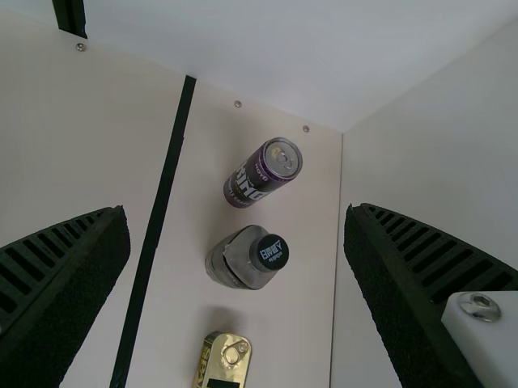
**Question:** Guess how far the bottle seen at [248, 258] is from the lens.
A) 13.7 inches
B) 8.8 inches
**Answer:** A

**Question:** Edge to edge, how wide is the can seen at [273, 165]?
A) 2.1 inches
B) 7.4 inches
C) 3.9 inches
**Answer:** A

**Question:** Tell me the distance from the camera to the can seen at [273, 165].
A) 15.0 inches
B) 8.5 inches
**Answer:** A

